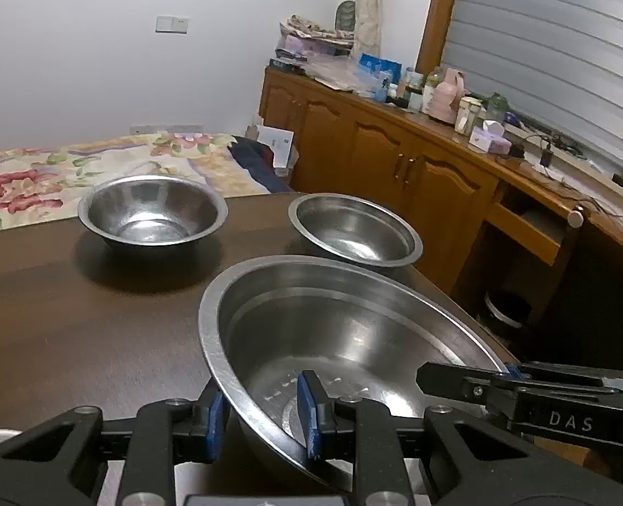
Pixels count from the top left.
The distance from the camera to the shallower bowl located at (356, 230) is 44.1 centimeters.
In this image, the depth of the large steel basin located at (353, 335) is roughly 24.4 centimeters.
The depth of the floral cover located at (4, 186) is 91.2 centimeters.
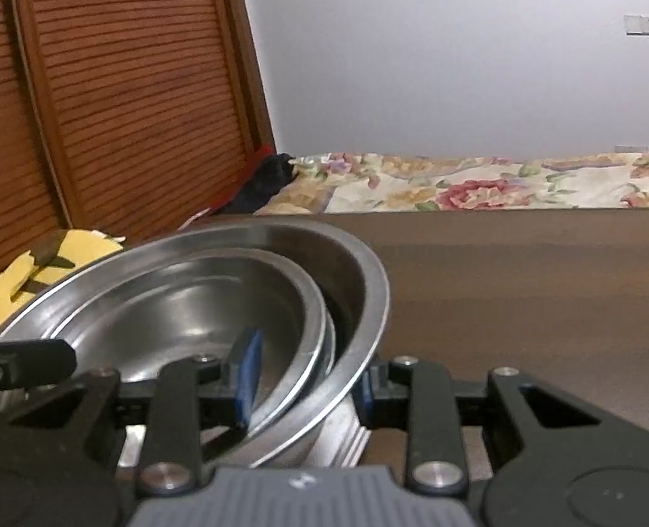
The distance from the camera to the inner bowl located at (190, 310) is 19.8 centimeters.
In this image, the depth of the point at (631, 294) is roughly 26.7 centimeters.
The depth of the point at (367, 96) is 218.7 centimeters.
